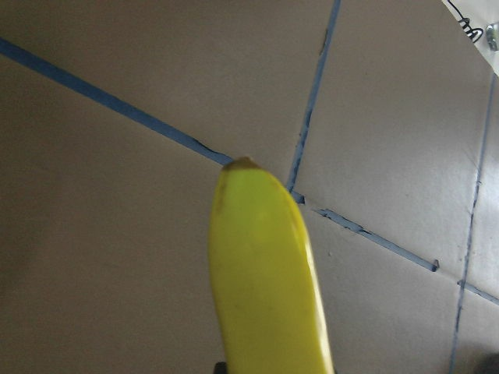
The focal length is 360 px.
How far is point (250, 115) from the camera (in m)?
0.344
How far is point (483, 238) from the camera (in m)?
0.624
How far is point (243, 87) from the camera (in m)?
0.340
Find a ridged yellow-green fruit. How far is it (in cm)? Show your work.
Location: (262, 272)
Edge pixels: (211, 280), (313, 260)
Size in pixels = sqrt((313 - 211)^2 + (280 - 260)^2) = 104 px
Physical size: about 3.3 cm
Distance from the camera = focal length * physical size / size in pixels = 360 * 3.3 / 104 = 11.4 cm
